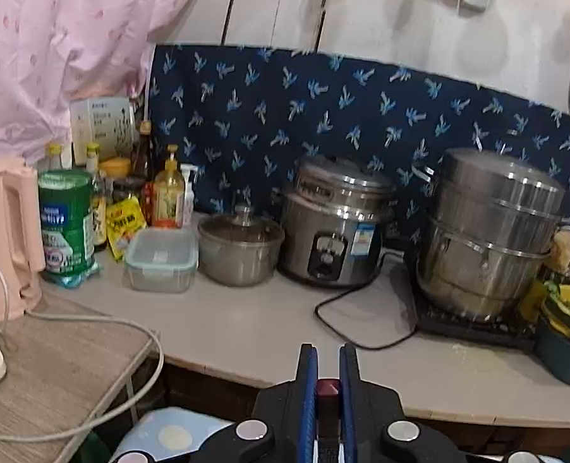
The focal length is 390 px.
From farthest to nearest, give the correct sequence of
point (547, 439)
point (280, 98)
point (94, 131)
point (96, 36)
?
1. point (280, 98)
2. point (94, 131)
3. point (96, 36)
4. point (547, 439)

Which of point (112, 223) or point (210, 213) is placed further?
point (210, 213)

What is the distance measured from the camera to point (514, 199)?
0.608 meters

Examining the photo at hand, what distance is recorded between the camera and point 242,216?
0.817 meters

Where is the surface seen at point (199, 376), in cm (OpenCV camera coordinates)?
(-15.7, 25.4, 64.9)

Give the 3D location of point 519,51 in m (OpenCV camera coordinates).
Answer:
(0.690, -0.563, 0.928)

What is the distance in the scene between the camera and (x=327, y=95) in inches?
38.44

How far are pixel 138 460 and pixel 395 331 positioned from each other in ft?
2.383

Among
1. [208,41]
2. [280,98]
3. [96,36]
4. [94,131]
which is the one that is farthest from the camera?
[208,41]

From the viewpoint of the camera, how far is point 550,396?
556mm

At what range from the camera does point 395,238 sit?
107.8 cm

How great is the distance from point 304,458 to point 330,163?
0.806m

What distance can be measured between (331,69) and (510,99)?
49.0cm

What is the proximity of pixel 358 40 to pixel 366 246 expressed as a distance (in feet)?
2.044

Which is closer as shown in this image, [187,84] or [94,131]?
[94,131]

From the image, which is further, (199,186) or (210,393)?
(199,186)

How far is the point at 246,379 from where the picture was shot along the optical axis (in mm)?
559

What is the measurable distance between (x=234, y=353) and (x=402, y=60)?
905 mm

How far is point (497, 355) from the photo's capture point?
0.680 metres

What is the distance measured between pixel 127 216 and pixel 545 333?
37.87 inches

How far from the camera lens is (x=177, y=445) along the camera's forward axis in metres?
0.450

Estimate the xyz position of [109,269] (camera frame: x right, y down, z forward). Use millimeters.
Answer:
(-387, 77, 786)

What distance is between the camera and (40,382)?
41.8 centimetres
